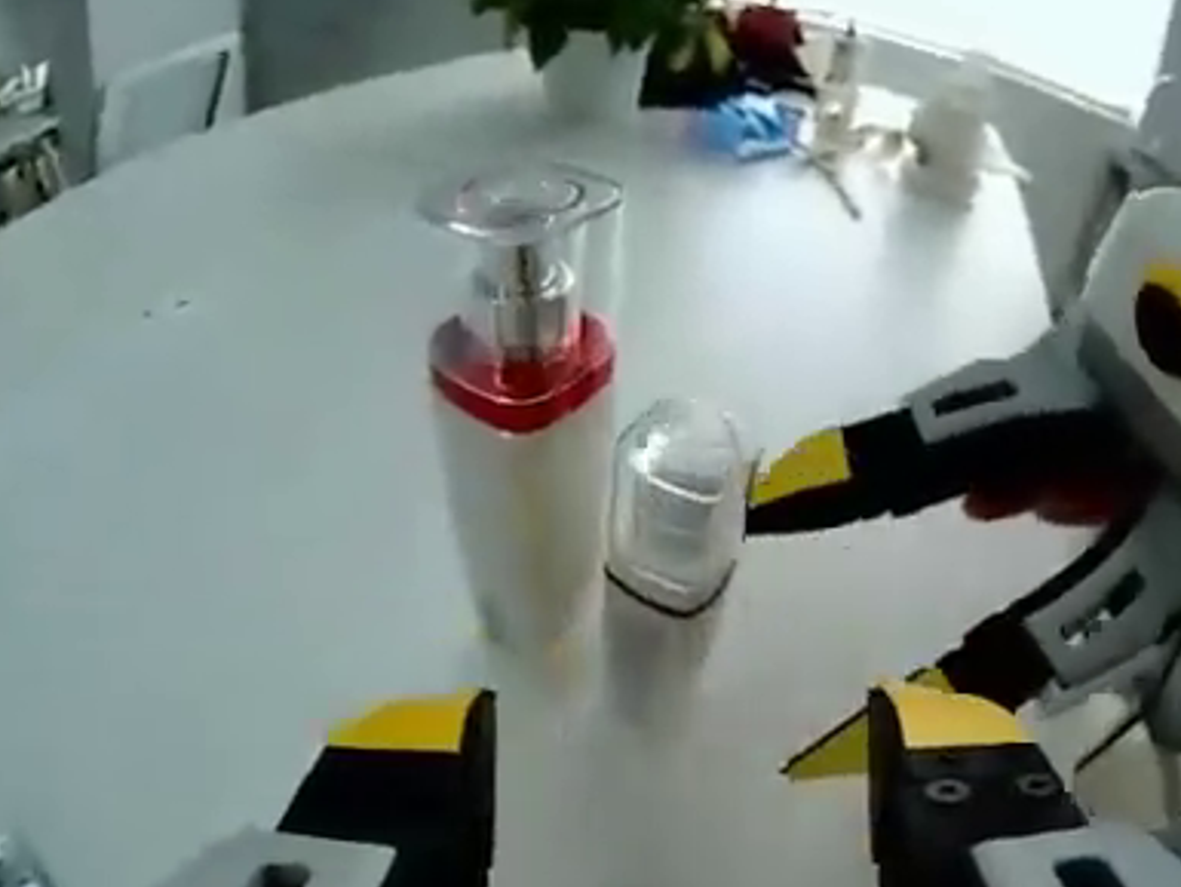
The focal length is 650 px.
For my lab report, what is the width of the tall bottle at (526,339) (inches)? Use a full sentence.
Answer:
The real width of the tall bottle at (526,339) is roughly 1.6 in.
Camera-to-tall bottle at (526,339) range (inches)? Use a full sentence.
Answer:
Along the camera's viewing axis, the tall bottle at (526,339) is 5.4 in out.
